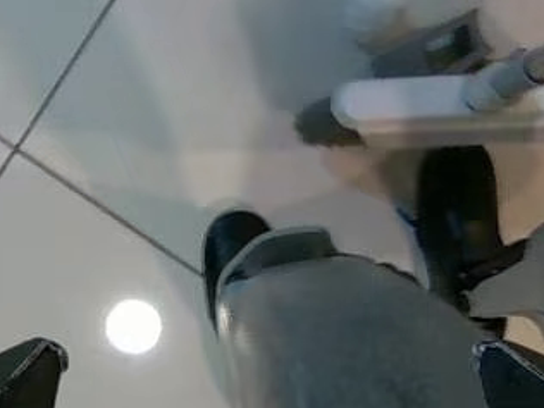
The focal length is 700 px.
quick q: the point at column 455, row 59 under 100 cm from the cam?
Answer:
Yes
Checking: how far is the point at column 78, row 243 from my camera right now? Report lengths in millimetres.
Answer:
Roughly 612 mm.
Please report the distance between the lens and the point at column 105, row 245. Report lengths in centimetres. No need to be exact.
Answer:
Somewhere near 61 cm.
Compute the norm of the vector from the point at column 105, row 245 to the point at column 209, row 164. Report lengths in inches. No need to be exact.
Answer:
Around 5 in, point to point.
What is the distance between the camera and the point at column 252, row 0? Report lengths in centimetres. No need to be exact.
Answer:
Looks like 62 cm.
